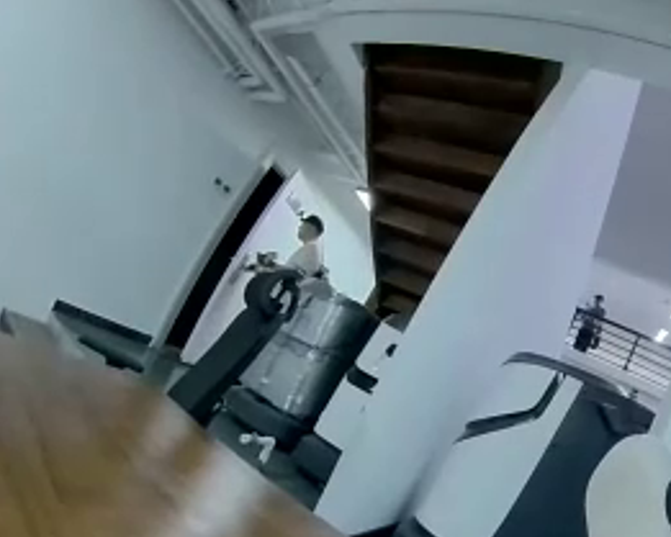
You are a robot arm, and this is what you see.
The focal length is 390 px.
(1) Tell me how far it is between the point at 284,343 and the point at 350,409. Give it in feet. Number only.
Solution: 2.7
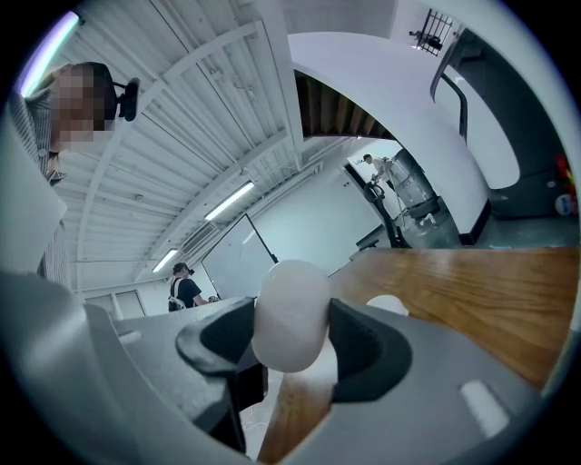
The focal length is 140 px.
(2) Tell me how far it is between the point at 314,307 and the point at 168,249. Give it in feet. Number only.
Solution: 14.1
